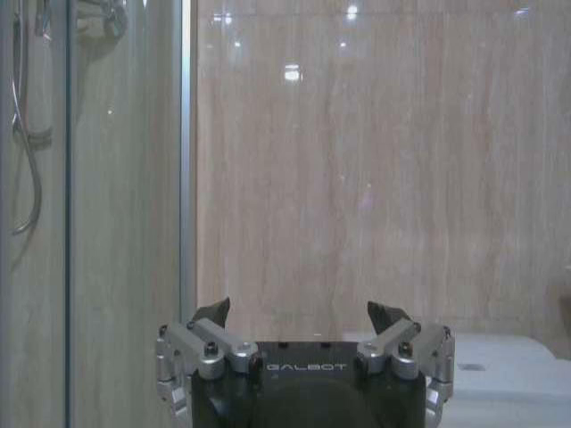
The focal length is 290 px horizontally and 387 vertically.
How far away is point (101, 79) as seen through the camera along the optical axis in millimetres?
754

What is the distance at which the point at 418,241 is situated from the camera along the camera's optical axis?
2.383 feet

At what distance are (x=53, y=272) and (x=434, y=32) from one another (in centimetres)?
107.0

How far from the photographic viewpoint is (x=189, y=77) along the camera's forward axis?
0.718m

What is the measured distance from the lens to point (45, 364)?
0.759m

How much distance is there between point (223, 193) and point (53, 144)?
0.458m

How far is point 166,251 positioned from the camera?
70.3 centimetres

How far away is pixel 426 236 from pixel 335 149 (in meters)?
0.280

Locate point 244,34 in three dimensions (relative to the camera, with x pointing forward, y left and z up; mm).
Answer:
(749, 109, 358)

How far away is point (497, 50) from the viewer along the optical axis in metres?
0.701

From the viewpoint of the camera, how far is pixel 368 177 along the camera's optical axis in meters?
0.730

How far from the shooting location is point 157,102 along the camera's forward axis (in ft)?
2.314

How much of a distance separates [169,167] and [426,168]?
2.082 feet

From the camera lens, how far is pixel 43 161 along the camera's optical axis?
0.764 m

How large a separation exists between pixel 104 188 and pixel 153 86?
240 millimetres

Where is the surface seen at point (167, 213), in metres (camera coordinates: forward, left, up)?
(0.715, 0.294, 0.011)

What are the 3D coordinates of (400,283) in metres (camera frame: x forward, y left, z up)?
(0.730, -0.283, -0.121)

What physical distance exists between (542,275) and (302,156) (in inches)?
24.48
